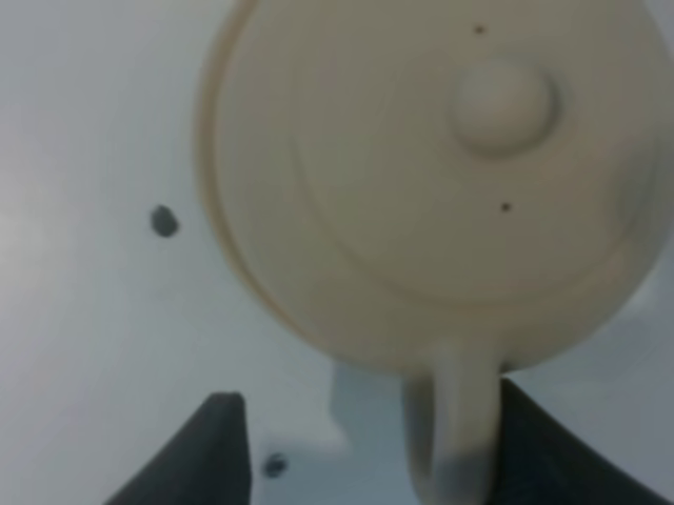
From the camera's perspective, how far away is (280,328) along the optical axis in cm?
17.2

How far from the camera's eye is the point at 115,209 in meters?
0.17

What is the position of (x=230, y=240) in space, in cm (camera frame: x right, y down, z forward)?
(-2.9, -0.3, 16.8)

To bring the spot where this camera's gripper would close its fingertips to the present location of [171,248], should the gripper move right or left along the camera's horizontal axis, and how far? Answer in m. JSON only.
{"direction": "left", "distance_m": 0.047}

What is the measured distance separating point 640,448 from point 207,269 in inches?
5.13

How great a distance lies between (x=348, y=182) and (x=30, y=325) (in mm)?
91

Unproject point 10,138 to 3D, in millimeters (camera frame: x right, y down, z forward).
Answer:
(-83, -29, 164)

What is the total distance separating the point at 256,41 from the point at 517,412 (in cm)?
11.2

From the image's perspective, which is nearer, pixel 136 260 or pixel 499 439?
pixel 499 439

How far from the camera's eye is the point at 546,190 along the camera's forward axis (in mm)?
165

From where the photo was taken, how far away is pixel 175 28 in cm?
16.4

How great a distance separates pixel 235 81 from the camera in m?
0.17

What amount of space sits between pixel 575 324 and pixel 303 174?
0.08 m

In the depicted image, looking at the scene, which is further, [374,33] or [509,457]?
[374,33]

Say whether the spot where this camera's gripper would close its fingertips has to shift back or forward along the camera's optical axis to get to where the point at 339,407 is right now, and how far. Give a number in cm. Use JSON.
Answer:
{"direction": "forward", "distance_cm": 5.5}

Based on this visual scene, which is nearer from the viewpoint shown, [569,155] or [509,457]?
[509,457]

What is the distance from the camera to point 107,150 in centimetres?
16.6

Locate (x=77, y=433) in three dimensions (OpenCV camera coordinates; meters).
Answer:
(-0.069, 0.048, 0.171)

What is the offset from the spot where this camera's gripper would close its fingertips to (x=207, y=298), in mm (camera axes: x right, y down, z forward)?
(-37, -18, 51)

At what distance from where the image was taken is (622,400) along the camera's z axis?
7.12 inches

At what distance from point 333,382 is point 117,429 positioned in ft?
0.19

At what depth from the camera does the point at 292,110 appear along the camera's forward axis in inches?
6.42

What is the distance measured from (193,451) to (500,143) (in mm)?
109

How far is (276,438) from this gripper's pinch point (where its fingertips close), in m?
0.06

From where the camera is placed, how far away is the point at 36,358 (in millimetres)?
169
